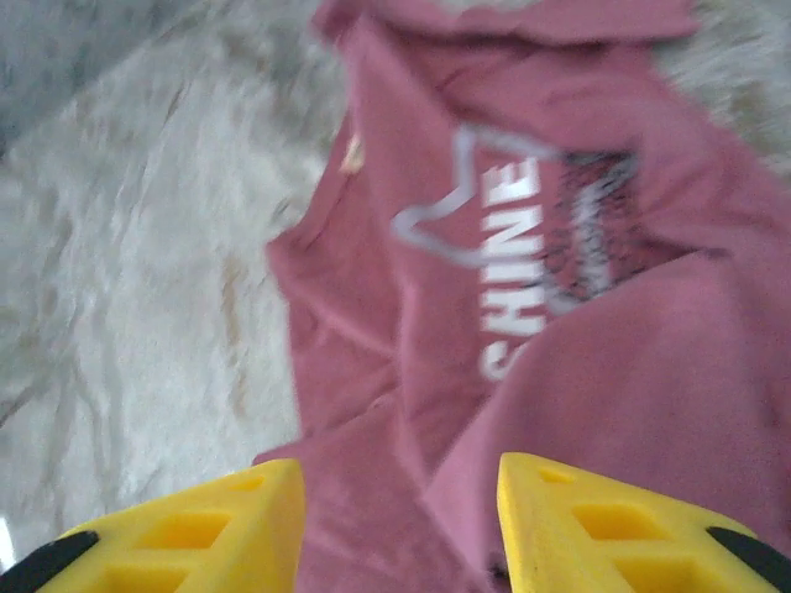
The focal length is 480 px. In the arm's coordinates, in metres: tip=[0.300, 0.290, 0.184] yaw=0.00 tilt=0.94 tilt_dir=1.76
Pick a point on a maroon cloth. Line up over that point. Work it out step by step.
Maroon cloth: pixel (545, 272)
Going straight down, the gripper lands at: (466, 507)
Error right in the image: about 0.048 m
Error up in the image: about 0.127 m
Image right, in the arm's axes = (cos(yaw), sin(yaw)) = (cos(0.00), sin(0.00)) = (1.000, 0.000)
Image up, in the arm's axes = (-sin(yaw), cos(yaw)) = (0.000, 1.000)
Move = error right * image right + error up * image up = 0.048 * (1.000, 0.000) + 0.127 * (0.000, 1.000) = (0.048, 0.127) m
Goal = tip + move = (0.300, 0.290) + (0.048, 0.127) = (0.348, 0.417) m
Distance to move = sqrt(0.048^2 + 0.127^2) = 0.136 m
Already lined up (within 0.02 m)? 0.136 >= 0.02, so no
